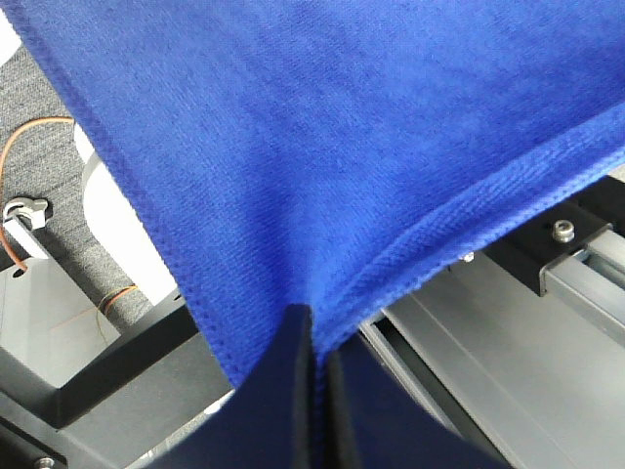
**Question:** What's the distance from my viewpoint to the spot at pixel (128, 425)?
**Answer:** The camera is 26.3 centimeters from the spot at pixel (128, 425).

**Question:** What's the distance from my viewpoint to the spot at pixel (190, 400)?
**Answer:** The camera is 28.9 centimeters from the spot at pixel (190, 400).

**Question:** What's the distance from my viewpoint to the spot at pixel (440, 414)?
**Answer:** The camera is 33.4 centimeters from the spot at pixel (440, 414).

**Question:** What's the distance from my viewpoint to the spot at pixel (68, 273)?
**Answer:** The camera is 98.5 centimeters from the spot at pixel (68, 273).

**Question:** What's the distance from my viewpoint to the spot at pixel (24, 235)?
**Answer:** The camera is 86.7 centimeters from the spot at pixel (24, 235).

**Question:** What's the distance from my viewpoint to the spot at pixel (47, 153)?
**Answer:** The camera is 86.9 centimeters from the spot at pixel (47, 153).

